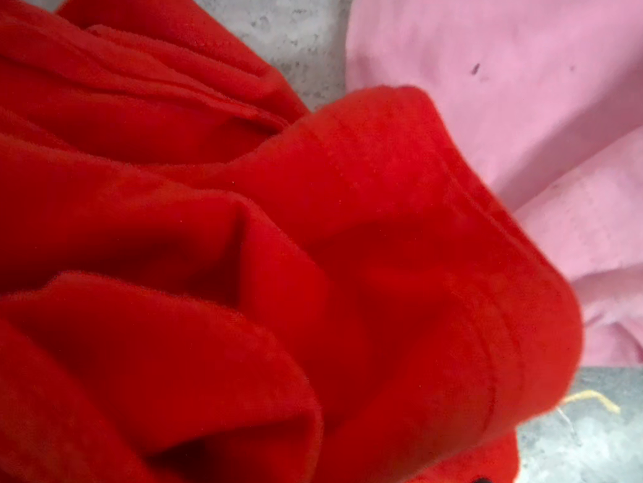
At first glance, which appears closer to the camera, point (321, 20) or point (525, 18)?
point (525, 18)

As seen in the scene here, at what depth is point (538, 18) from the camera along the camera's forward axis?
111 millimetres

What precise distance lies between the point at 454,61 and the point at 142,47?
0.277 ft

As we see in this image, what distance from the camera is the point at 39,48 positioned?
10.4 centimetres

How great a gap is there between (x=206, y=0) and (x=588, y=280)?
13.8 cm

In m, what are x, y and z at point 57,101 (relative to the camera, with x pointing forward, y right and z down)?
(0.104, -0.066, -0.033)

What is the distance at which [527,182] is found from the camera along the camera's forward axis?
0.123m

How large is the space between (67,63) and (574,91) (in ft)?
0.435

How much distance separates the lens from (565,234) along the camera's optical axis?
0.369ft

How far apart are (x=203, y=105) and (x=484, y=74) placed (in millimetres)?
77

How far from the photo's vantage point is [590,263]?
0.362 feet

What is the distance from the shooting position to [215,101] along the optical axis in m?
0.111

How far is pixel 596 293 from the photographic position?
0.110 metres

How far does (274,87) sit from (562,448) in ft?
0.457

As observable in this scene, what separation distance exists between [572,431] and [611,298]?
5.1 centimetres

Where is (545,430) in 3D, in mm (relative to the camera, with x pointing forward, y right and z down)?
(135, 73, 58)

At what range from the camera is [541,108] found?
118 mm

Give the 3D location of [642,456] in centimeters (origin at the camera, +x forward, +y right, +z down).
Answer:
(13.3, 10.4, 6.5)

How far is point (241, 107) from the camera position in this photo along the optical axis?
0.367 feet

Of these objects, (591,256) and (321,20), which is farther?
(321,20)
